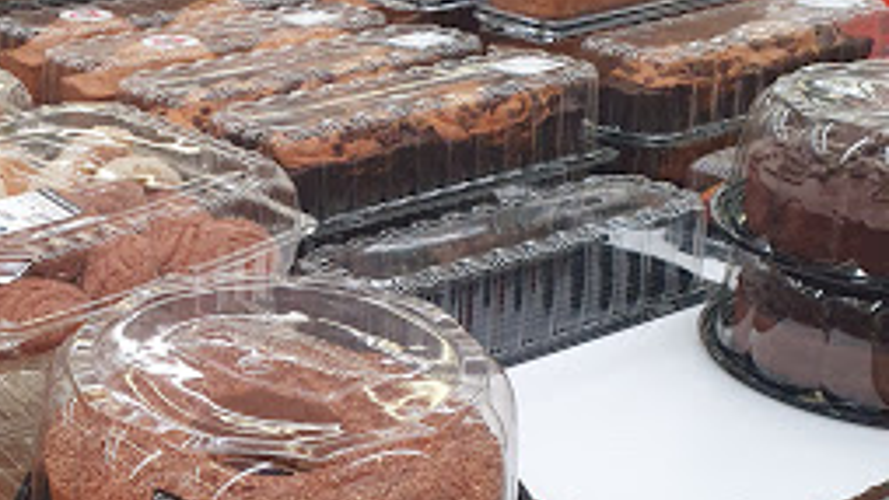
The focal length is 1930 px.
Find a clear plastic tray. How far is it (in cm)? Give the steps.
Pixel: (278, 463)
Edges: (36, 456), (512, 477)
Size in the image = sqrt((512 - 36)**2 + (477 - 456)**2) = 476 px
True size ~ 25.9 cm
Distance = focal length * true size / size in the image = 1930 * 25.9 / 476 = 105.0 cm
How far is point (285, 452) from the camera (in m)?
1.043
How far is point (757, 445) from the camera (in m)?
1.475
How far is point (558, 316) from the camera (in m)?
1.764
